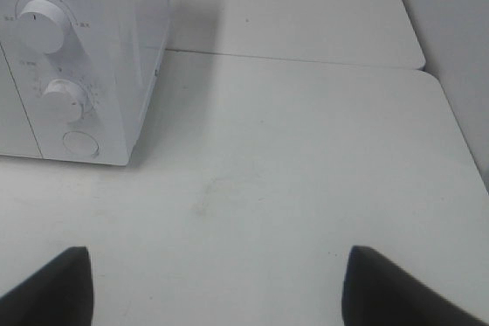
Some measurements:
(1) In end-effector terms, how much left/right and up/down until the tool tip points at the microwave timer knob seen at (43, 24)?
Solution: Left 0.123 meters; up 0.054 meters
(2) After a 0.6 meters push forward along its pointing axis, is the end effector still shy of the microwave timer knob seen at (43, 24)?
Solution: No
